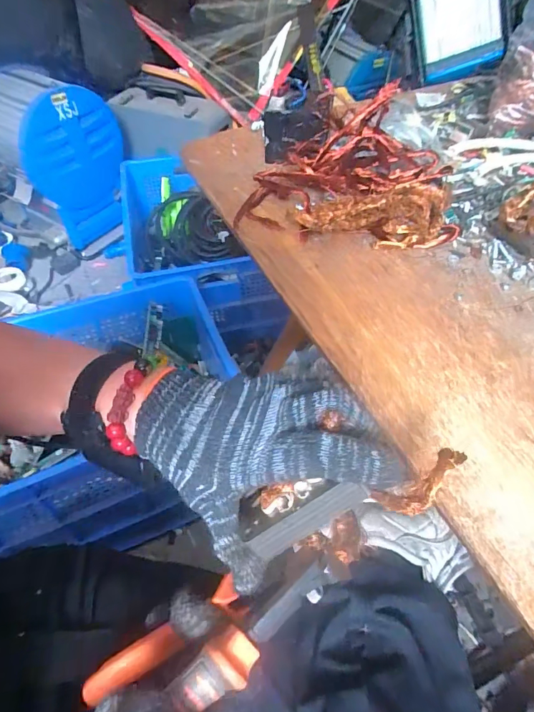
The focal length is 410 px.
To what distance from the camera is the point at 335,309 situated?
15.28 inches

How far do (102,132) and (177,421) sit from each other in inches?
57.05

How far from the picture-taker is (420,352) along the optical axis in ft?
1.16

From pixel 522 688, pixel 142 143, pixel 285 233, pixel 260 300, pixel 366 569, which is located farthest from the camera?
pixel 142 143

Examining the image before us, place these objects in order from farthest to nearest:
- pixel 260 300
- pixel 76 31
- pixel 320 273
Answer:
pixel 76 31 > pixel 260 300 > pixel 320 273

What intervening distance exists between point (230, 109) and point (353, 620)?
5.260 ft

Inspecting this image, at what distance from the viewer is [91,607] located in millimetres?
334

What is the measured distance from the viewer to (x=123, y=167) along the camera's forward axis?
1297 mm

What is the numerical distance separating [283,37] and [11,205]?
1.20m

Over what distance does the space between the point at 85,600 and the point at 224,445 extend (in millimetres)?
214

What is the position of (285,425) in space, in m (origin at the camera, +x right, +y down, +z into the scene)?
(0.012, 0.042, 0.250)

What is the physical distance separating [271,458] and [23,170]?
1.47 m

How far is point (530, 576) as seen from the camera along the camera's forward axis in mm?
245

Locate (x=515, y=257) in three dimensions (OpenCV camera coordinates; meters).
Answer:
(0.255, -0.101, 0.421)

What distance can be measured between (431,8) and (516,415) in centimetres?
122.2

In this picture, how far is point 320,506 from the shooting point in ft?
0.78

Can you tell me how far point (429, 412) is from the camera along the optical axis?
315 millimetres

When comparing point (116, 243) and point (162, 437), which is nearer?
point (162, 437)

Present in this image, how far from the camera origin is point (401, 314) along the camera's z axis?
0.38 m

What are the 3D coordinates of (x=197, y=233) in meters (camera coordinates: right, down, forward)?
(-0.213, -0.374, 1.252)

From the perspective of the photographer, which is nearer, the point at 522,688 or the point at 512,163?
the point at 512,163

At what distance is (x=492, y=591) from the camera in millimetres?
900

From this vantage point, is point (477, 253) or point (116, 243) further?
point (116, 243)
